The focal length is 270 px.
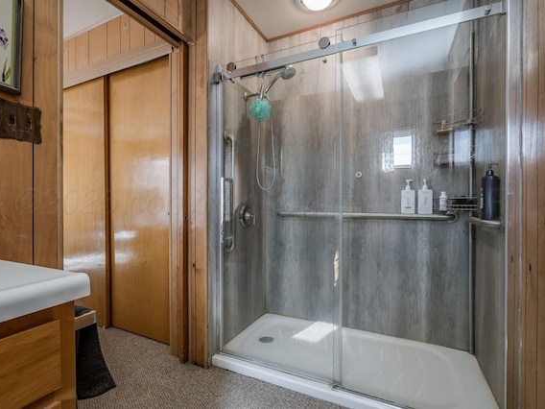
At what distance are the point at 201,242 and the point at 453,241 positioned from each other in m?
1.66

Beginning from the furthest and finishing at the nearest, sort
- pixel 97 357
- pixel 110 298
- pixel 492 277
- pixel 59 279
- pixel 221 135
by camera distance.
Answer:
pixel 110 298, pixel 221 135, pixel 492 277, pixel 97 357, pixel 59 279

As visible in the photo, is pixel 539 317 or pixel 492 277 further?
pixel 492 277

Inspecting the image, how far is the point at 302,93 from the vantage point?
6.97 ft

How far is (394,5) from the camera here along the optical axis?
1981mm

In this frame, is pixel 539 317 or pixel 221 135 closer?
pixel 539 317

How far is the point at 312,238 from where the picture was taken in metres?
2.20

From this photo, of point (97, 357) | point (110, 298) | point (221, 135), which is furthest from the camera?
point (110, 298)

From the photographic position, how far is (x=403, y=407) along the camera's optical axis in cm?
134

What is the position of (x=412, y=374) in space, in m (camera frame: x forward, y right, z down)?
(1.61, 0.81, 0.99)

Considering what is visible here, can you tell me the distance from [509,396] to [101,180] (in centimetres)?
280

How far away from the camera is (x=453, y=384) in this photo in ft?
5.02

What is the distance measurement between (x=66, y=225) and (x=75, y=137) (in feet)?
2.42

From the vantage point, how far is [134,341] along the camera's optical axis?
2.00 m

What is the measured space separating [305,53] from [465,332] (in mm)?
2080

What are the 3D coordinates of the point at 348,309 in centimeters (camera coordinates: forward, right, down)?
(213, 59, 81)

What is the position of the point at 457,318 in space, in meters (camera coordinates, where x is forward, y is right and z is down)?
(1.85, 1.22, 0.75)

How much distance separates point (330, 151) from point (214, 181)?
0.93 meters

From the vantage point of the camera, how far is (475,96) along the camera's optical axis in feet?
5.66

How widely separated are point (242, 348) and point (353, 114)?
1.84 m

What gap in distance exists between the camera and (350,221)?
2112mm

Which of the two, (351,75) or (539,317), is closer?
(539,317)

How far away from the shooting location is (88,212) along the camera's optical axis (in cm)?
219
